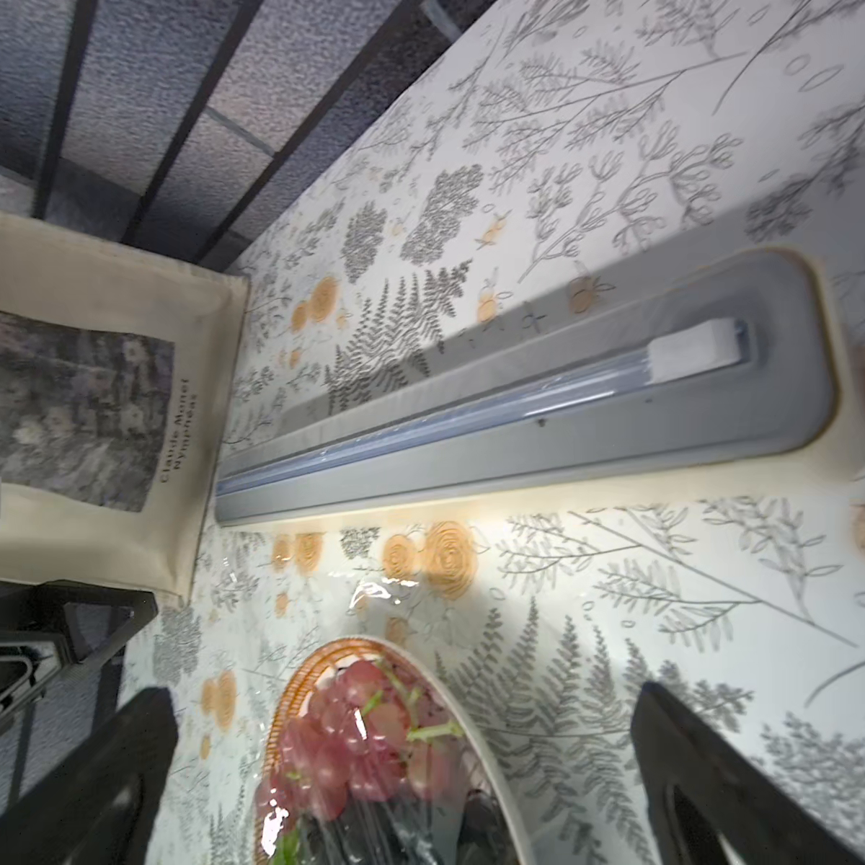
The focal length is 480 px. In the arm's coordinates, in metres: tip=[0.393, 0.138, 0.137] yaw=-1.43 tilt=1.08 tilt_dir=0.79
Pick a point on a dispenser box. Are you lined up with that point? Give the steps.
Dispenser box: pixel (558, 404)
Where the gripper would land if lowered vertically: (669, 666)
Gap right in the image ≈ 0.003 m
Gap up in the image ≈ 0.077 m
Image right, in the arm's axes = (cos(yaw), sin(yaw)) = (cos(-1.43), sin(-1.43)) = (0.140, -0.990)
Image up, in the arm's axes = (-sin(yaw), cos(yaw)) = (0.990, 0.140)
Move = gap right × image right + gap up × image up = 0.003 × (0.140, -0.990) + 0.077 × (0.990, 0.140) = (0.077, 0.008) m
Target = tip + move = (0.393, 0.138) + (0.077, 0.008) = (0.470, 0.146) m
Length of the move = √(0.077² + 0.008²) = 0.077 m
Lined up (within 0.02 m)? 0.077 ≥ 0.02, so no
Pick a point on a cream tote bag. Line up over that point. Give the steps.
Cream tote bag: pixel (55, 390)
Where the gripper would land if lowered vertically: (669, 666)
Gap right in the image ≈ -0.397 m
Gap up in the image ≈ 0.180 m
Image right, in the arm's axes = (cos(yaw), sin(yaw)) = (cos(-1.43), sin(-1.43)) = (0.140, -0.990)
Image up, in the arm's axes = (-sin(yaw), cos(yaw)) = (0.990, 0.140)
Move = gap right × image right + gap up × image up = -0.397 × (0.140, -0.990) + 0.180 × (0.990, 0.140) = (0.123, 0.418) m
Target = tip + move = (0.393, 0.138) + (0.123, 0.418) = (0.516, 0.556) m
Length of the move = √(0.123² + 0.418²) = 0.436 m
Lined up before the move (within 0.02 m)? 0.436 ≥ 0.02, so no
